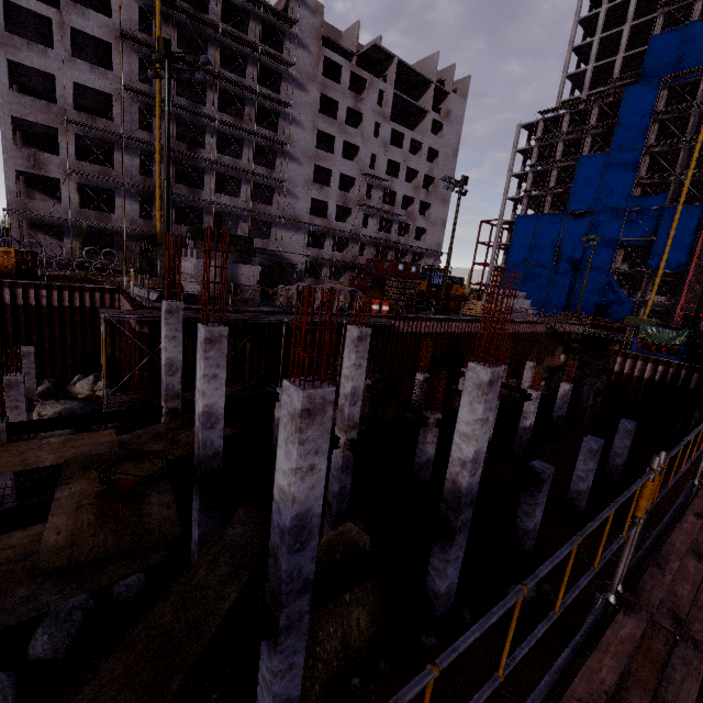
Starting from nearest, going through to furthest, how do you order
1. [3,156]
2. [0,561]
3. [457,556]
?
[0,561]
[457,556]
[3,156]

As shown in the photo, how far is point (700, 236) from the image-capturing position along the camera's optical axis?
44.0 m

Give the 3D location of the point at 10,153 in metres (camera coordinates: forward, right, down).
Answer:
(28.69, -27.84, -16.18)

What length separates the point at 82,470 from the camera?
361 inches

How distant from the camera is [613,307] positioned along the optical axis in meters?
49.9

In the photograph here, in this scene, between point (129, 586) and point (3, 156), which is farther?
point (3, 156)

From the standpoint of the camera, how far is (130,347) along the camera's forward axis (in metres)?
19.2

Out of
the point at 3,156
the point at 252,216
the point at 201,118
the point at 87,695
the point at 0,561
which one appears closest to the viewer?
the point at 87,695

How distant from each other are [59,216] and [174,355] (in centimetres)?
2633

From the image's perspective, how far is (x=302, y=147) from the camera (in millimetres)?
43156

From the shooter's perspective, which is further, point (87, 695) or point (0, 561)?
point (0, 561)

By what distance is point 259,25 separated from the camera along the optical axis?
122 ft

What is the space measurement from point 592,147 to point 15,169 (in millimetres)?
74053

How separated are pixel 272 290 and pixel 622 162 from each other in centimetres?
5107

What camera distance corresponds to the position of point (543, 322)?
41.1 metres

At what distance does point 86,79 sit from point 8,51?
484cm

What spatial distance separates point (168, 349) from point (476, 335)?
90.6 feet

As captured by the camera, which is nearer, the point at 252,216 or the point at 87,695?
the point at 87,695

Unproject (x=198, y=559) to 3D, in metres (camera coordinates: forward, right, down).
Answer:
(6.99, -3.05, 4.14)

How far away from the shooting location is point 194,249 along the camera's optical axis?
20.6m

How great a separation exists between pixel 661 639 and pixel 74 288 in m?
26.9

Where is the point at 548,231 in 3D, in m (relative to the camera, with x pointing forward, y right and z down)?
(56.50, 31.69, -19.33)

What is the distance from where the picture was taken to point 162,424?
12.3m
